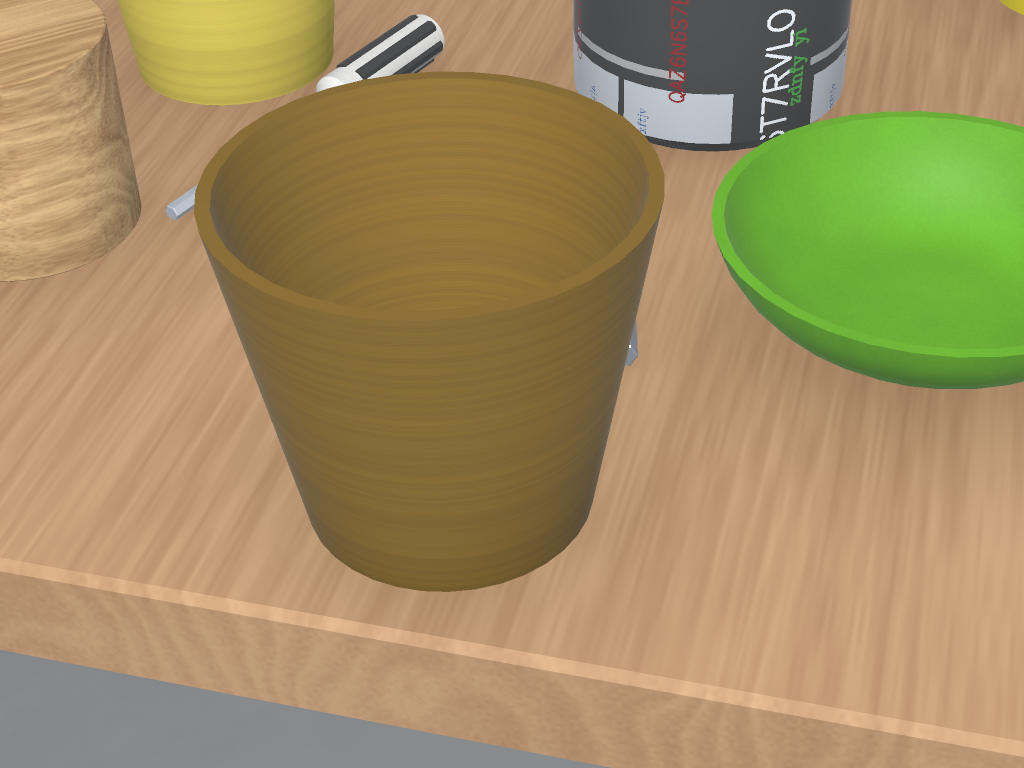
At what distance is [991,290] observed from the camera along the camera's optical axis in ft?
1.396

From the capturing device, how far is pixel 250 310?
311 mm

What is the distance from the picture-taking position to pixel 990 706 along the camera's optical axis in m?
0.325

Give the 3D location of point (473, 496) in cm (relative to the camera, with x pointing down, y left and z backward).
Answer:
(2.2, 0.7, -33.1)

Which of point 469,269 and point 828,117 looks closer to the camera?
point 469,269

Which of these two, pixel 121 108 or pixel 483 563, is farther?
pixel 121 108

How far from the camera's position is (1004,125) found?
441 mm

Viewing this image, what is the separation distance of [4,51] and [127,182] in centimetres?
4.8

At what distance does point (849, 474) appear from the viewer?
14.91 inches

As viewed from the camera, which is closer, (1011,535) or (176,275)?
(1011,535)

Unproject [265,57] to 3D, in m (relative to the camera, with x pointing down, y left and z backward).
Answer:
(-0.098, 0.074, -0.512)

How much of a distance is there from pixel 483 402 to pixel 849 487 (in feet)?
0.341

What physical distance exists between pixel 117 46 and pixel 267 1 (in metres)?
0.078

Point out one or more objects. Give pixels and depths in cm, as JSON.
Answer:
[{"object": "bowl", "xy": [886, 244], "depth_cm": 44.3}]

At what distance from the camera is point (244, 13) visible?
499 mm

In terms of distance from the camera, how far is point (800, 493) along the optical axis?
1.228 feet

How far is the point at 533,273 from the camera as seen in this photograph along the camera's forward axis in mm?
377

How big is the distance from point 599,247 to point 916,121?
0.131 m
